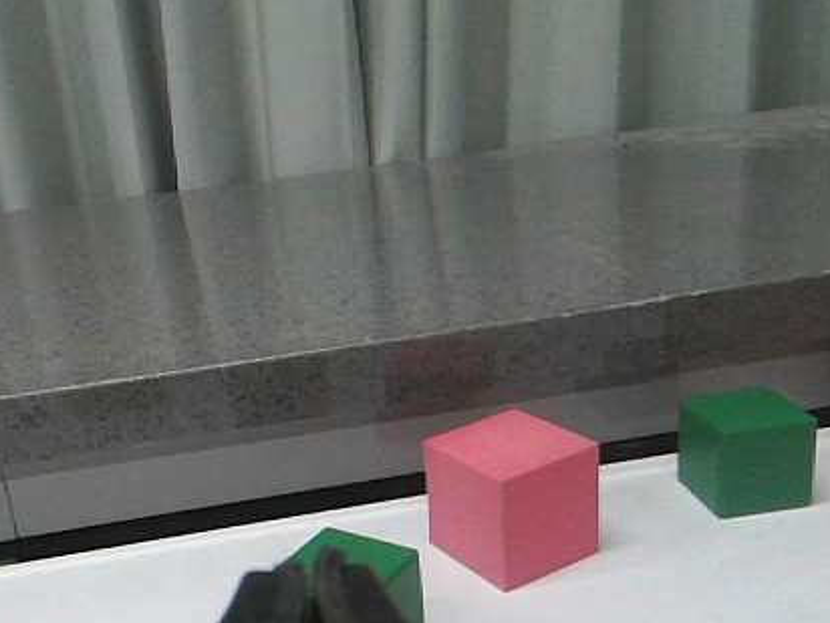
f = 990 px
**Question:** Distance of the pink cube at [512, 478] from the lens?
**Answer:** 44.9 centimeters.

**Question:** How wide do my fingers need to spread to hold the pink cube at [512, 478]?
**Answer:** 8.0 centimeters.

